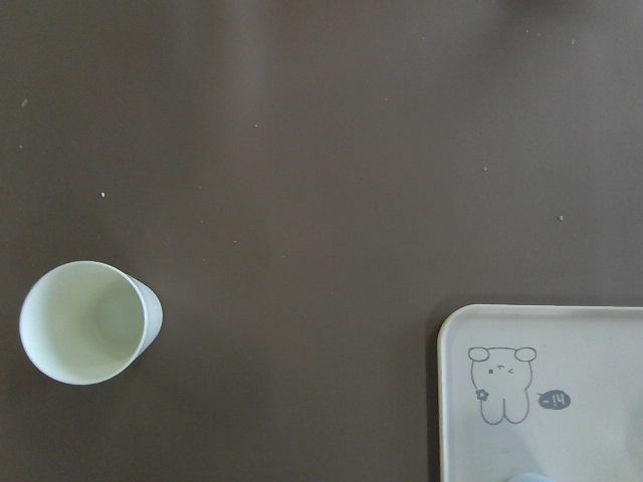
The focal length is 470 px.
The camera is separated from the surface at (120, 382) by 367 millimetres.
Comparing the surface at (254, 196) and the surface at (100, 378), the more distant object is the surface at (254, 196).
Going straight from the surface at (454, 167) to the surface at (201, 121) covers 222 millimetres.
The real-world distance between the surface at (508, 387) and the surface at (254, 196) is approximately 267 millimetres.
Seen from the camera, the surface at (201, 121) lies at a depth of 396 millimetres.
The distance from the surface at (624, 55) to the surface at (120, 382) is 535 millimetres.
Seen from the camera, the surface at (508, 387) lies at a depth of 392 millimetres.
